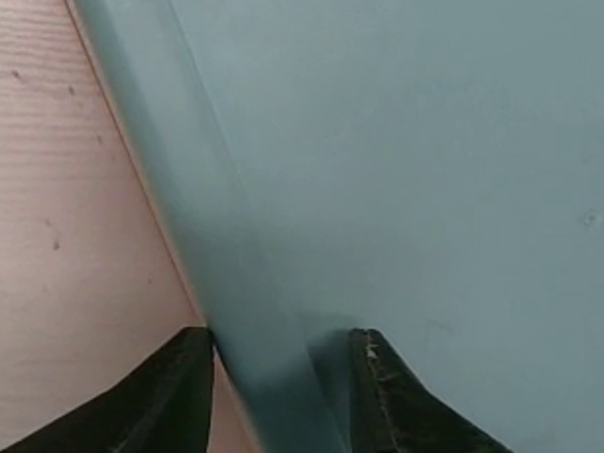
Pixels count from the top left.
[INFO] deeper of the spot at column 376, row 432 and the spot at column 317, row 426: the spot at column 317, row 426
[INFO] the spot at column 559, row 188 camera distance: 15.6 centimetres
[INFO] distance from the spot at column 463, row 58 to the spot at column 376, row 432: 8.3 centimetres
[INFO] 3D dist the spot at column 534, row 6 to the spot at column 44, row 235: 18.9 centimetres
